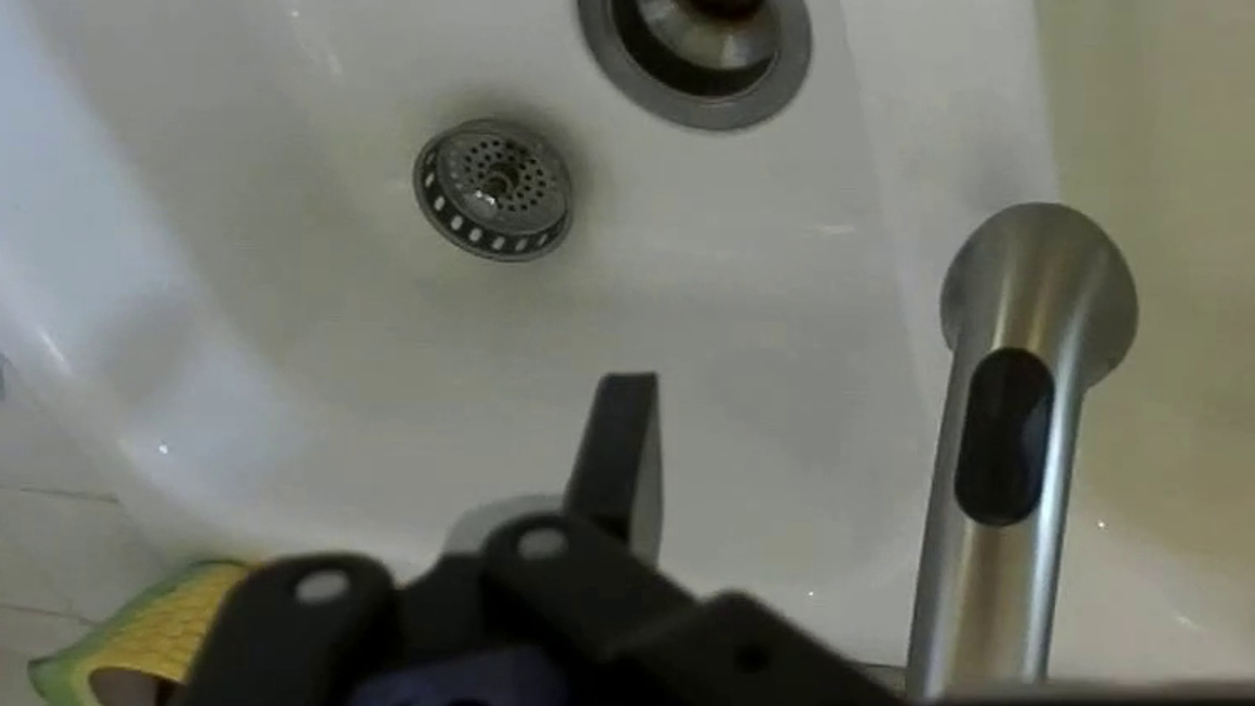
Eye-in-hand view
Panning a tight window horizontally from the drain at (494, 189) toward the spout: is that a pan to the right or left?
right
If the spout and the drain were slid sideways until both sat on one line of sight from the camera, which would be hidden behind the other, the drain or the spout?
the drain
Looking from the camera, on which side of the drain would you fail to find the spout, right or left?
left
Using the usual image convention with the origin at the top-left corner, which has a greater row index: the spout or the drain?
the spout
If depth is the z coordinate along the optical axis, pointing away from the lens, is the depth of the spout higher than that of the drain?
no
